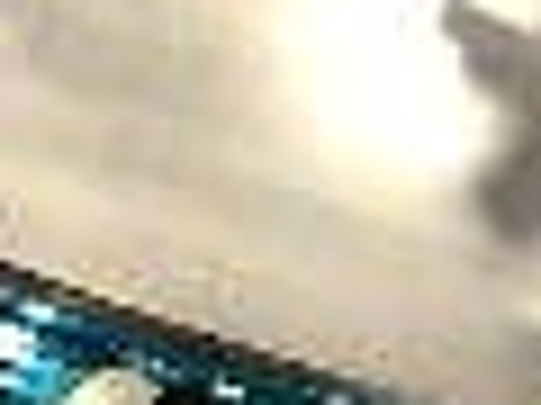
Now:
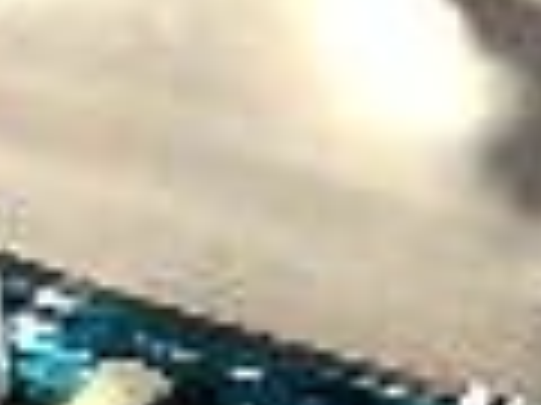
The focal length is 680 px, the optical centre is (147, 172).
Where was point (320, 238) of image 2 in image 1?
[309, 258]
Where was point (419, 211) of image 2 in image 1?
[405, 235]
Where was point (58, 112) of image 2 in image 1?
[62, 128]
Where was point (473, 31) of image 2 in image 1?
[464, 63]
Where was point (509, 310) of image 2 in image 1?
[487, 331]
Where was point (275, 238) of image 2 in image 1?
[266, 256]
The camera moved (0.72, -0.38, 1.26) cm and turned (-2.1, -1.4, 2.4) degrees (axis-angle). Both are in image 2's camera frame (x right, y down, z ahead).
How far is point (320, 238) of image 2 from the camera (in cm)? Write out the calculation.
Match in image 1: (309, 258)
Lens distortion: small
Corrected for the turn = (309, 258) rotated by (2.1, 1.4, -2.4) degrees = (329, 226)
Disparity in y = 226 - 238 = -12 px
Pixels from centre = 226 - 172 = 54 px
Depth = (focal length · move down - pixels from centre · move ahead) / disparity = (680 · (-0.38) - 54 · 1.26) / (-12) = (-258.4 - 68.04) / (-12) = -326.44 / (-12) = 27.2 cm
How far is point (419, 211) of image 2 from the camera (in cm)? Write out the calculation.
Match in image 1: (405, 235)
Lens distortion: too large to triangulate
Depth ≈ 24.9 cm
